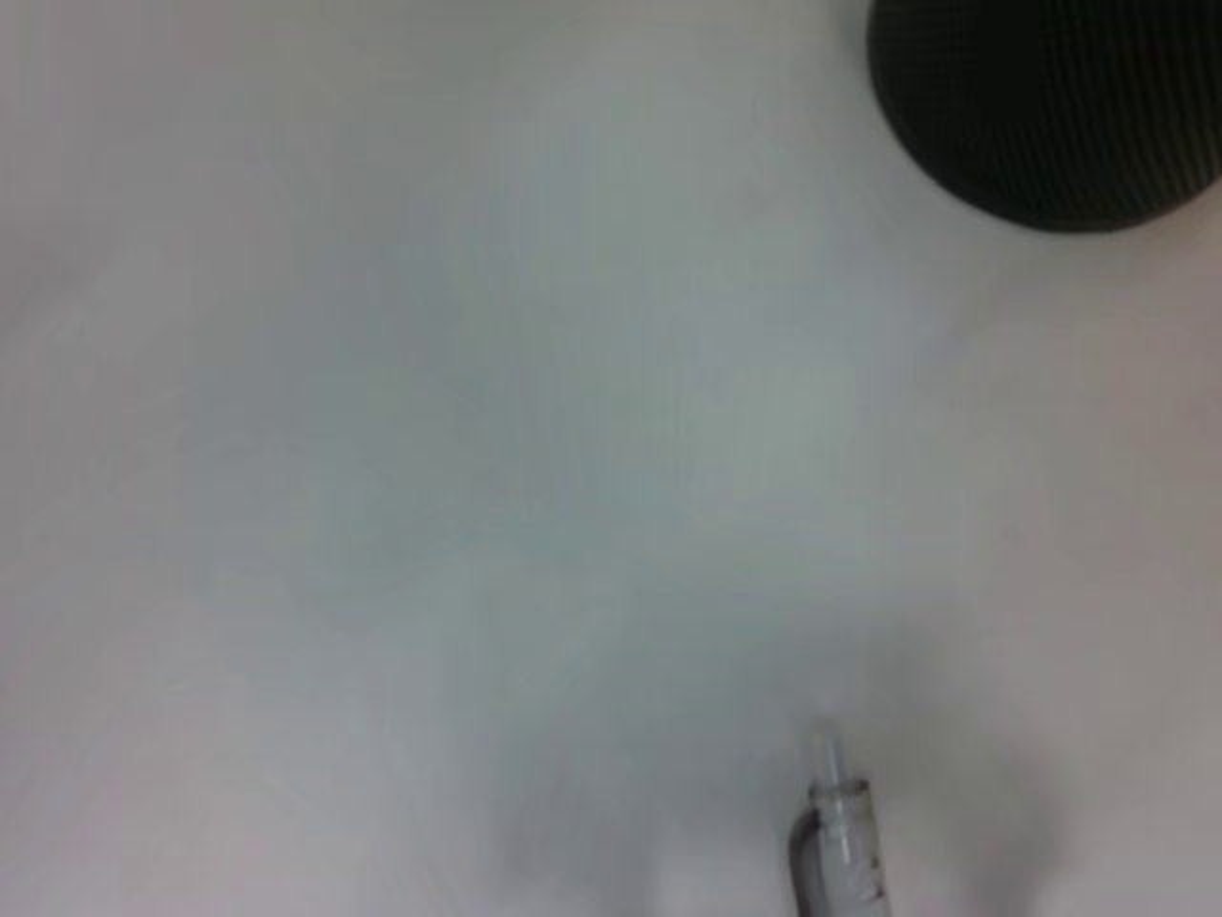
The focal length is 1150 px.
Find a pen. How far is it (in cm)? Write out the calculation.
Pixel: (839, 849)
Endpoints: (789, 837), (874, 824)
Size in the image = sqrt((874 - 789)^2 + (837 - 824)^2) = 86 px
Physical size: about 1.5 cm
Depth = focal length * physical size / size in the image = 1150 * 1.5 / 86 = 20.1 cm
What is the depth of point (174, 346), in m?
0.23
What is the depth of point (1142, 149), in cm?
19.1
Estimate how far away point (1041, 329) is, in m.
0.23
